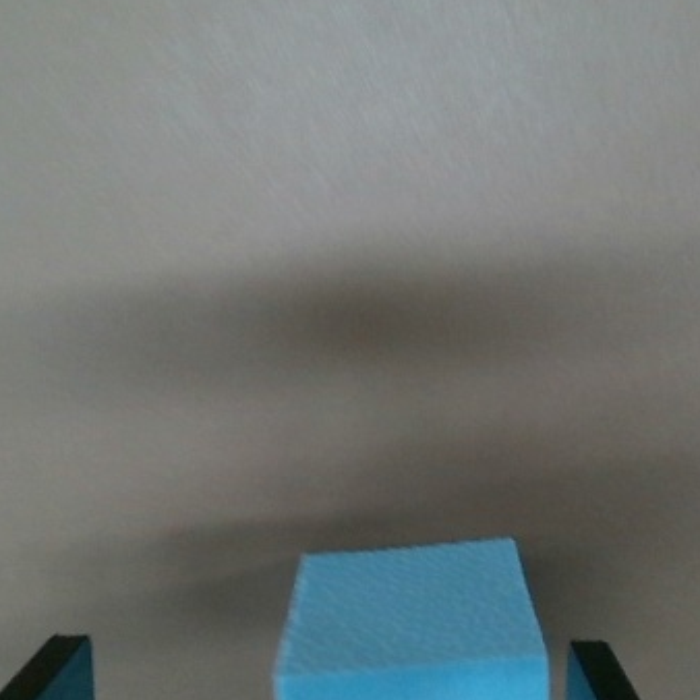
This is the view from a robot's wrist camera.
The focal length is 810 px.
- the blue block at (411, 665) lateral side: Right.
